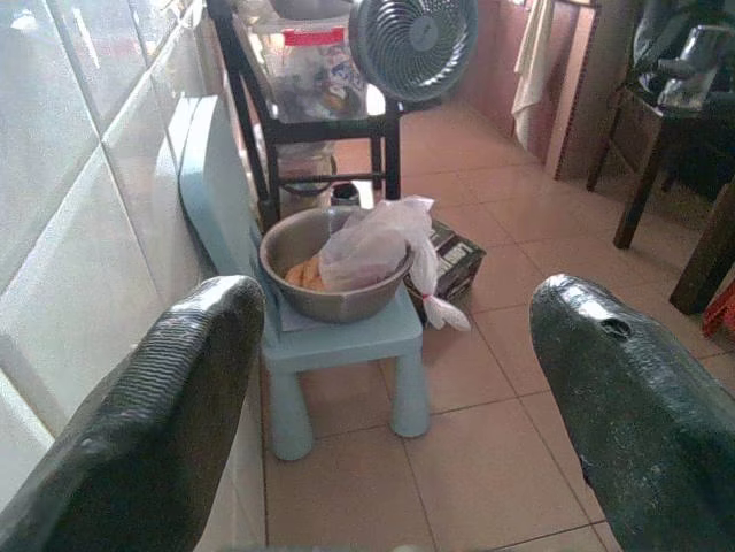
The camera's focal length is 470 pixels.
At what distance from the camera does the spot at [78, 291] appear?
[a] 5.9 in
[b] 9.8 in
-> b
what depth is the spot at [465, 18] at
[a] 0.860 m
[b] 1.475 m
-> a
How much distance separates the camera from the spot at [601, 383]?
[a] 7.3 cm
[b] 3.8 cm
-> a
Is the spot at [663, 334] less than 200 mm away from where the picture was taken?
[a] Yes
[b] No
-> a
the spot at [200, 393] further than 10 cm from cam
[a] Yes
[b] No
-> b
